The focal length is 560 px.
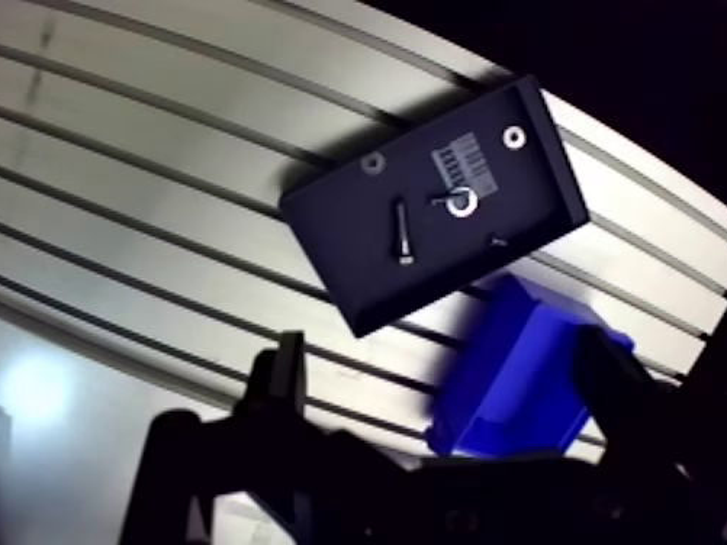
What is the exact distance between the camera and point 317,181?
0.391 m

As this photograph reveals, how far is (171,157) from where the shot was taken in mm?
405

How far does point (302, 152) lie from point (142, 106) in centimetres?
13.0

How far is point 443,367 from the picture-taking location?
19.09 inches

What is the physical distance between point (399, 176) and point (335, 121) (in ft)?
0.208

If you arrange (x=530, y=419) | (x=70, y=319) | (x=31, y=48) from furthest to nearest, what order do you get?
1. (x=530, y=419)
2. (x=70, y=319)
3. (x=31, y=48)

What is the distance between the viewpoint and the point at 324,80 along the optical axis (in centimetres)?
39.3

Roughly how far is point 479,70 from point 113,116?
0.283 meters

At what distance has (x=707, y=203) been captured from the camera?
0.446 m

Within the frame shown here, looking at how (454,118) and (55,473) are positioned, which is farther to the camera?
(55,473)

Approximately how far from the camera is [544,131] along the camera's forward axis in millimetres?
387

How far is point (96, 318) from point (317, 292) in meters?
0.199

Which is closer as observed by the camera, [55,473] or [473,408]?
[473,408]

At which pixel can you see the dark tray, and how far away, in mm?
[356, 283], 445 mm

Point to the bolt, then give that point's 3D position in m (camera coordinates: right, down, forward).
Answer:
(402, 232), at (0.030, -0.030, 0.421)

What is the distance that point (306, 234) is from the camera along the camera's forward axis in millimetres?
426

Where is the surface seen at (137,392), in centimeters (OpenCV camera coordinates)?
(-20.1, 10.7, 46.0)

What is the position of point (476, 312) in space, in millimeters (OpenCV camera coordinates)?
(96, 34, 468)

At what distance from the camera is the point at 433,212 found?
0.428 m
